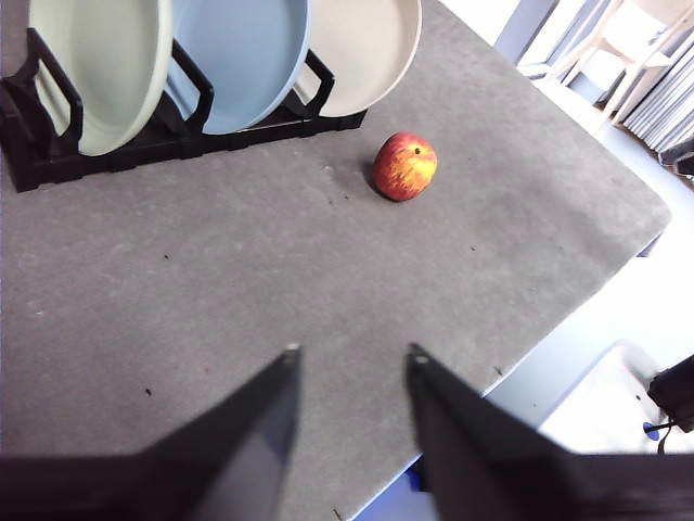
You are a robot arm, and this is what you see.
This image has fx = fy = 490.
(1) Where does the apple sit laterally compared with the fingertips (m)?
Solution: right by 0.056
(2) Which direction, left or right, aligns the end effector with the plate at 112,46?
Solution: left
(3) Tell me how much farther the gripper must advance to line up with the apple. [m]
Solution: 0.431
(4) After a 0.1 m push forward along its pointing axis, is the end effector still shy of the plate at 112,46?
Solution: yep
